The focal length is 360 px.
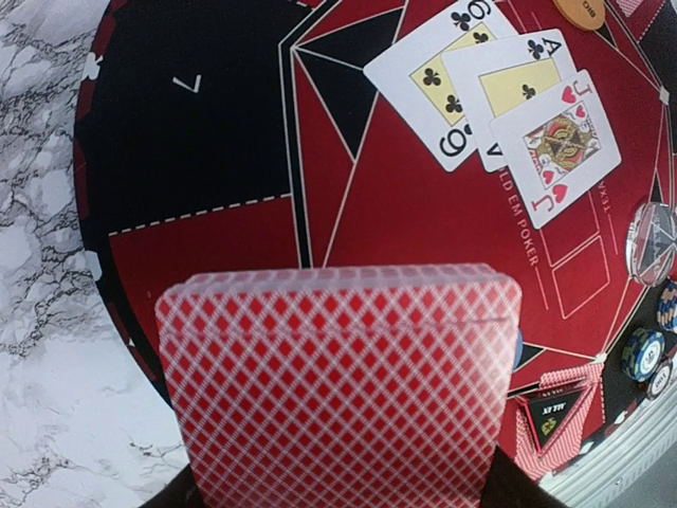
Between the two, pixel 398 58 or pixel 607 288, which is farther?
pixel 607 288

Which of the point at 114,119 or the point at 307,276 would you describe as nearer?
the point at 307,276

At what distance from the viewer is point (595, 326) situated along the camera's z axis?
19.5cm

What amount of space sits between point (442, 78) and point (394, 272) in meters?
0.130

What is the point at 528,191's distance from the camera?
168 millimetres

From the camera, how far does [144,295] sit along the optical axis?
0.149 m

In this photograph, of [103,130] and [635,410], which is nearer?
[103,130]

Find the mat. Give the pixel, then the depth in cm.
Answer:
(190, 138), 13.9 cm

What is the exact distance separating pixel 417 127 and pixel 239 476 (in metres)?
0.149

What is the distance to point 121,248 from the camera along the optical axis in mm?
143

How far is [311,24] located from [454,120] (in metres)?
0.080

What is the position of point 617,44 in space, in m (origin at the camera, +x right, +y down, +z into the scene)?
(0.181, -0.144, 0.160)

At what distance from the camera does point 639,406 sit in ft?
0.758

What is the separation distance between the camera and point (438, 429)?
2.42 inches

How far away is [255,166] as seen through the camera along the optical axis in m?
0.147

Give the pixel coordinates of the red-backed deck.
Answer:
(339,392)

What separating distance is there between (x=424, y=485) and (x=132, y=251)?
0.149m

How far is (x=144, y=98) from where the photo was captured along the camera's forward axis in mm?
132

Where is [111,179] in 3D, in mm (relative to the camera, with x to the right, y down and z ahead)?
(-106, -37, 136)
